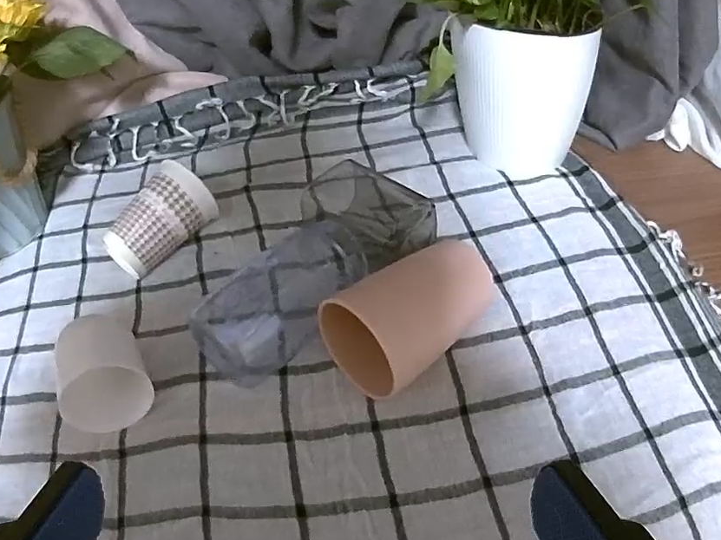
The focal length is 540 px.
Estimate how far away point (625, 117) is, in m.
0.480
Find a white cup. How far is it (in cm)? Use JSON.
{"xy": [101, 373], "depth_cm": 32.9}
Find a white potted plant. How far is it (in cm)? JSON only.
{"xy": [527, 91], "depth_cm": 40.8}
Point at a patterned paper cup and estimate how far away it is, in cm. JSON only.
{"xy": [162, 217], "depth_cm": 44.1}
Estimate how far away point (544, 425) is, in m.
0.324
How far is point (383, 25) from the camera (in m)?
0.517
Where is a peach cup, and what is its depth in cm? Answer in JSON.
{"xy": [405, 316], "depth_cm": 31.7}
